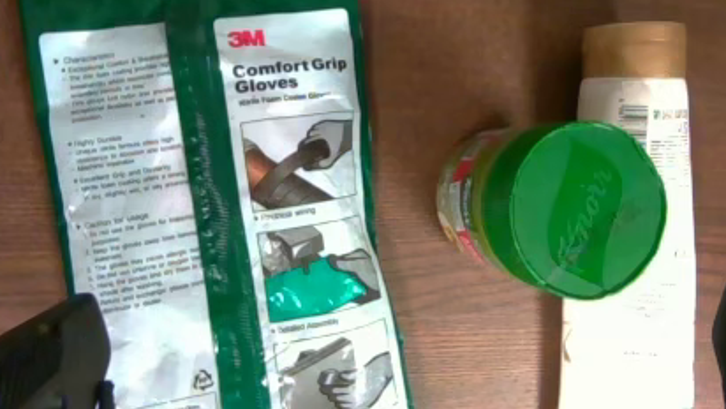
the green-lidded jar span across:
2.3 in.
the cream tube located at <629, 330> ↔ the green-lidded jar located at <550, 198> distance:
4.6 in.
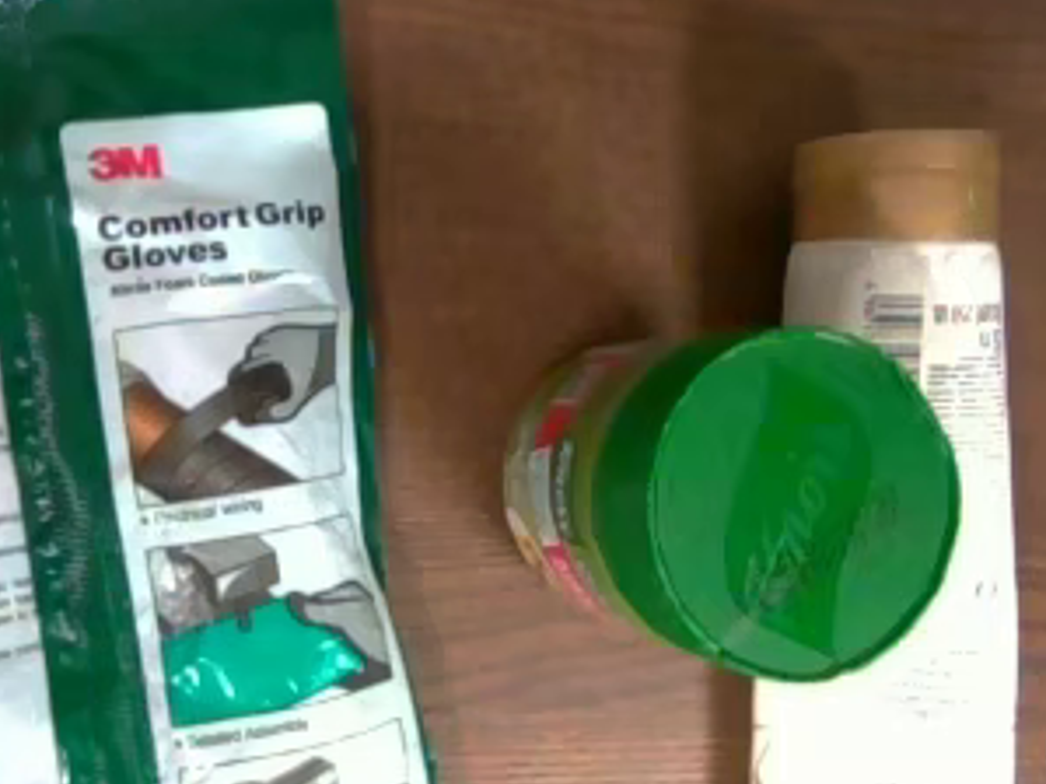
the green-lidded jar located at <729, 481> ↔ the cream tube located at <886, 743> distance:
4.6 in.
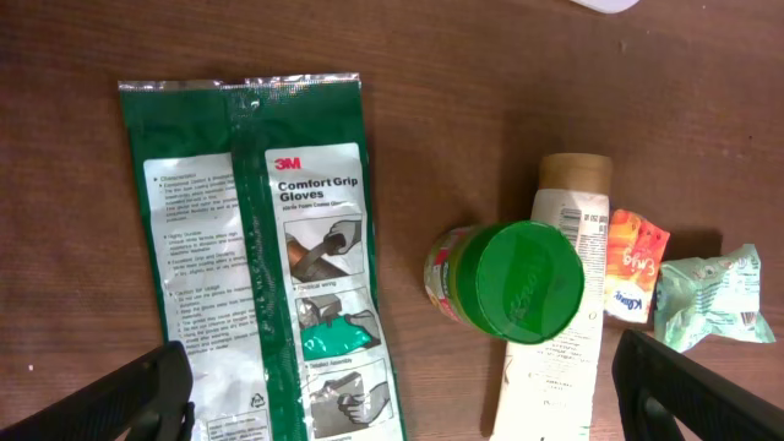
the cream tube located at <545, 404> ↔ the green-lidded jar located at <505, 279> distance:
5.0 in.
